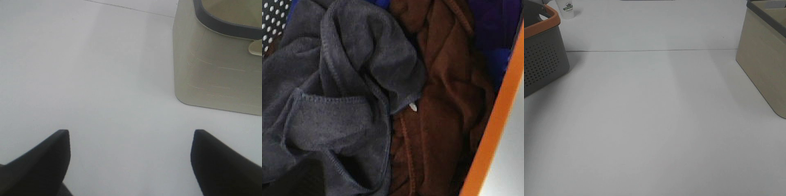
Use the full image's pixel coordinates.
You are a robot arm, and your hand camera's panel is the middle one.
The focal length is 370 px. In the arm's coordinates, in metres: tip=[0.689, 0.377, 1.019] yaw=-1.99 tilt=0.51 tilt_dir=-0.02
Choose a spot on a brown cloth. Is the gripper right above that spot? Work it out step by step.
Brown cloth: at (441, 75)
Spot straight below the gripper: (473, 147)
Offset right in the image ≈ -0.028 m
Offset up in the image ≈ 0.065 m
Image right, in the arm's axes = (cos(yaw), sin(yaw)) = (cos(-1.99), sin(-1.99)) = (-0.407, -0.913)
Image up, in the arm's axes = (-sin(yaw), cos(yaw)) = (0.913, -0.407)
Move = offset right · image right + offset up · image up = -0.028 · (-0.407, -0.913) + 0.065 · (0.913, -0.407) = (0.071, -0.001) m
Goal = tip + move = (0.689, 0.377) + (0.071, -0.001) = (0.760, 0.376) m
Length of the move = √(0.071² + (-0.001)²) = 0.071 m
Lined up (within 0.02 m)? 0.071 ≥ 0.02, so no
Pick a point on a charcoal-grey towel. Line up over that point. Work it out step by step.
Charcoal-grey towel: at (333, 89)
Spot straight below the gripper: (473, 147)
Offset right in the image ≈ -0.126 m
Offset up in the image ≈ 0.051 m
Image right, in the arm's axes = (cos(yaw), sin(yaw)) = (cos(-1.99), sin(-1.99)) = (-0.407, -0.913)
Image up, in the arm's axes = (-sin(yaw), cos(yaw)) = (0.913, -0.407)
Move = offset right · image right + offset up · image up = -0.126 · (-0.407, -0.913) + 0.051 · (0.913, -0.407) = (0.098, 0.094) m
Goal = tip + move = (0.689, 0.377) + (0.098, 0.094) = (0.787, 0.471) m
Length of the move = √(0.098² + 0.094²) = 0.136 m
Lined up to begin with (within 0.02 m)? 0.136 ≥ 0.02, so no
